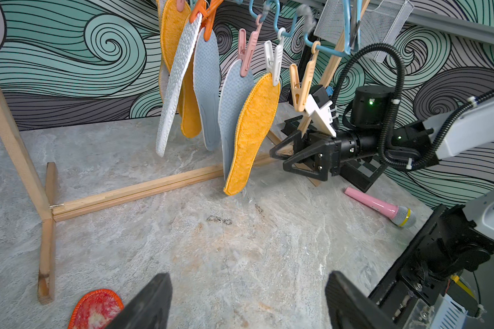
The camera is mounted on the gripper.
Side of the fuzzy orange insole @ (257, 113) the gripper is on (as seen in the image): left
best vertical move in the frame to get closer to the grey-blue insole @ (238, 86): up
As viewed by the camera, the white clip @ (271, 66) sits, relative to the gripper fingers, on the right.
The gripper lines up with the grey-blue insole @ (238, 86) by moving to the left.
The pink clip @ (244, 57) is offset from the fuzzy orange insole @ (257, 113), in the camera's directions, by 2.3 cm to the left, 7.6 cm up and 2.4 cm back.
